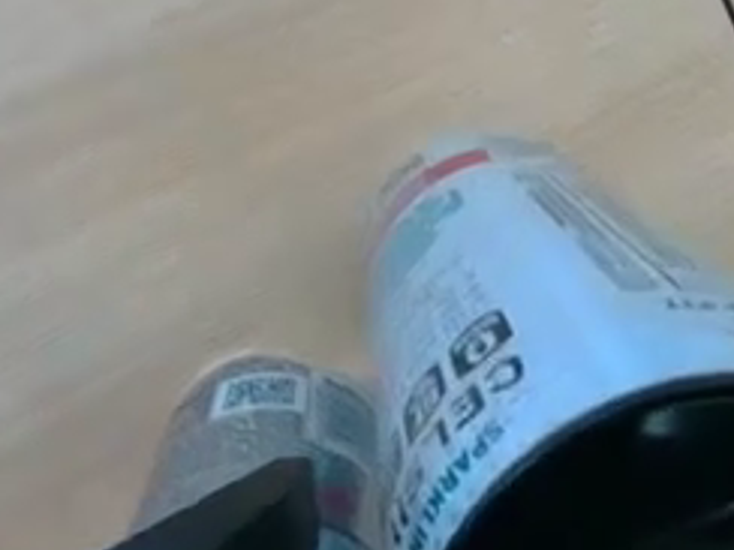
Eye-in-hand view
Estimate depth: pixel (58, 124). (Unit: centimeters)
22.2 cm

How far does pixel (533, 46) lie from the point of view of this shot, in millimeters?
218 mm

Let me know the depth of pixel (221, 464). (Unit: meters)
0.184 m

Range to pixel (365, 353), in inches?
9.3 in

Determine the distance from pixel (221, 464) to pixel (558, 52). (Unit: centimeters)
11.5 cm

